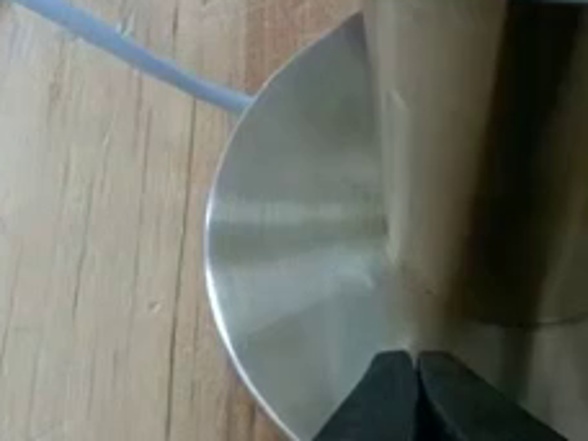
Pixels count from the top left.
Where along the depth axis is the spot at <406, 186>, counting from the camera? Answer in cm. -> 11.2 centimeters
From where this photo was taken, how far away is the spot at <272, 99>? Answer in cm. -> 15.7 centimeters
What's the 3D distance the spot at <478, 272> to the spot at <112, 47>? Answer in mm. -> 102 millimeters
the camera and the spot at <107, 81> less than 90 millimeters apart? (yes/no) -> No
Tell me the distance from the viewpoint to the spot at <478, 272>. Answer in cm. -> 11.5 centimeters
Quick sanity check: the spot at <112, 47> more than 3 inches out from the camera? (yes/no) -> Yes
